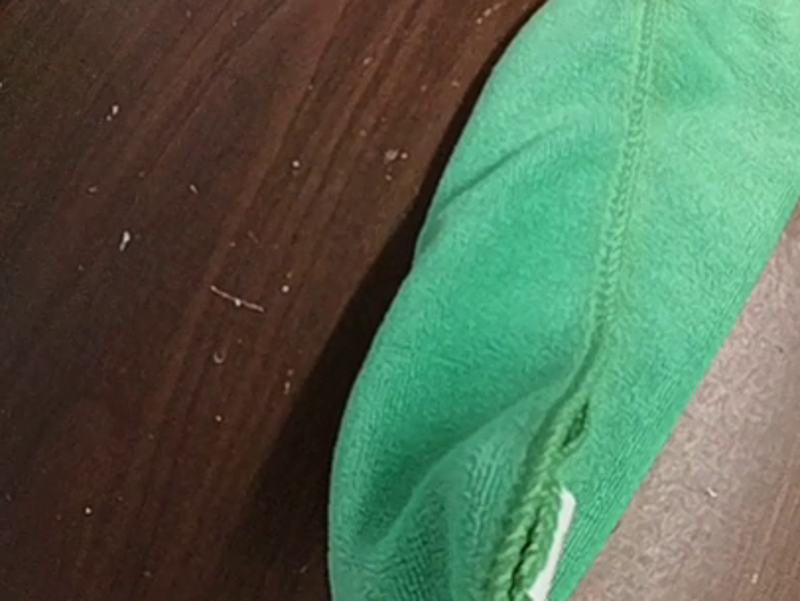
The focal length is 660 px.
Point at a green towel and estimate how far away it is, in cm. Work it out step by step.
Pixel: (633, 160)
Endpoints: (417, 252), (692, 390)
Size in the image = √((692 − 417)² + (390 − 252)²) = 308 px
Physical size ≈ 8.9 cm
Depth = focal length × physical size ÷ size in the image = 660 × 8.9 ÷ 308 = 19.1 cm
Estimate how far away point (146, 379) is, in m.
0.181
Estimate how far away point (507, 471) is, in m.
0.116
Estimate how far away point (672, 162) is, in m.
0.190
